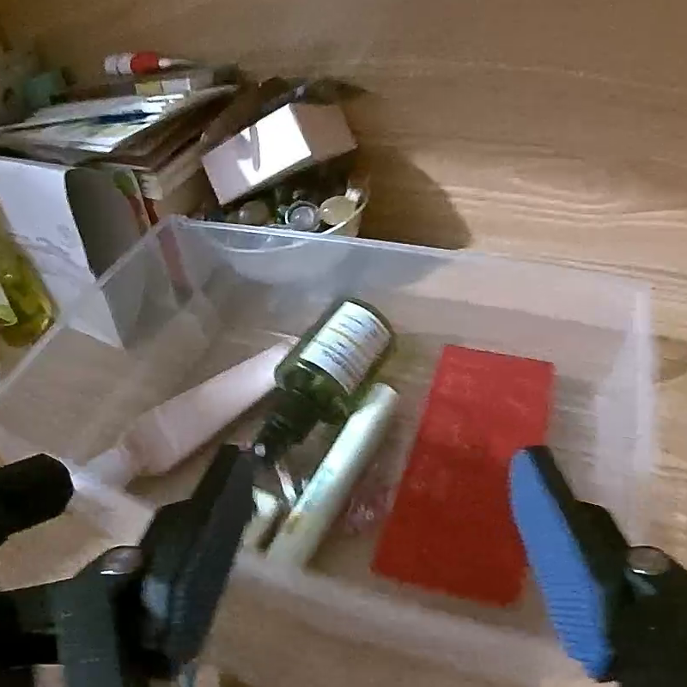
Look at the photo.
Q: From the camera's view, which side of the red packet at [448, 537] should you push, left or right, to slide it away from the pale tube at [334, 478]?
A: left
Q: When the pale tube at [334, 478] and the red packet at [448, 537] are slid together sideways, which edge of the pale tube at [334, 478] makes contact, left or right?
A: right
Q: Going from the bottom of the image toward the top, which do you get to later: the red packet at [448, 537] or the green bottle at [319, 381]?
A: the green bottle
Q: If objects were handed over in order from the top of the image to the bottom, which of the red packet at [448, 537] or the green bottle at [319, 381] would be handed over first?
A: the green bottle
